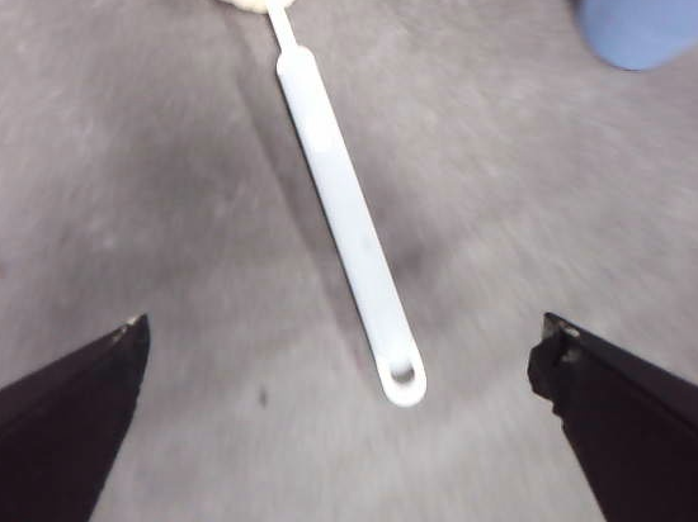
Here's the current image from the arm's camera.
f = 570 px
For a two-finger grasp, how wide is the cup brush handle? 1.8 cm
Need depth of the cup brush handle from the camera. 25.5 cm
